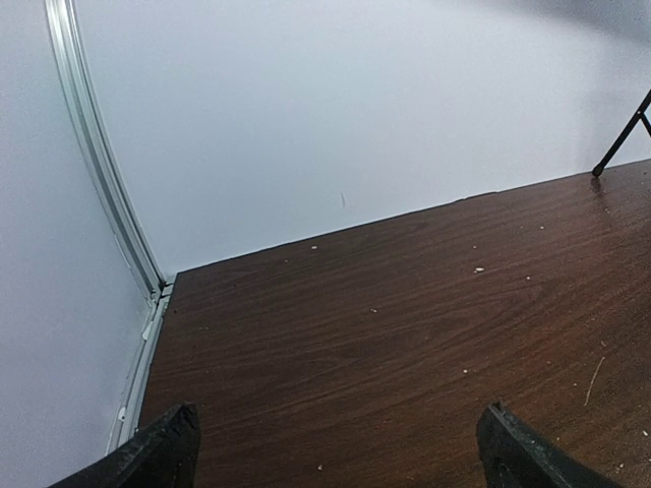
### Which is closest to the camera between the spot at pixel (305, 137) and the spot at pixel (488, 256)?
spot at pixel (488, 256)

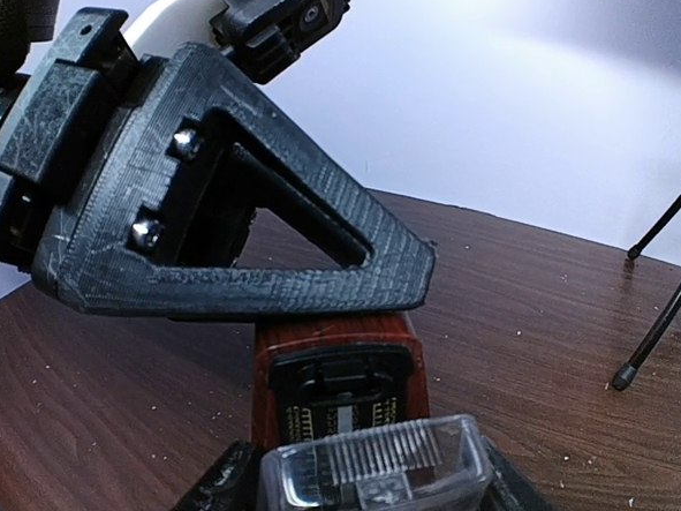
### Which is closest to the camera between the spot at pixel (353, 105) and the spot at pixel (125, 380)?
spot at pixel (125, 380)

